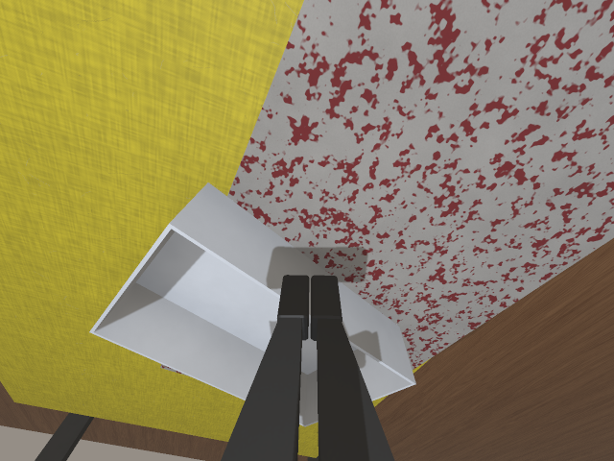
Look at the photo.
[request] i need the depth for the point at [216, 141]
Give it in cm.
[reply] Looks like 17.2 cm.
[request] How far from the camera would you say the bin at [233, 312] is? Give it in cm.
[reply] The depth is 26.1 cm.
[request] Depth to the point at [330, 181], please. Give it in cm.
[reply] Looks like 18.0 cm.
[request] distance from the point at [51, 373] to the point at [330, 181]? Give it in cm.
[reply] About 48.8 cm, straight-line.
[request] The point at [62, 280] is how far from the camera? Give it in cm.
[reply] The depth is 25.6 cm.
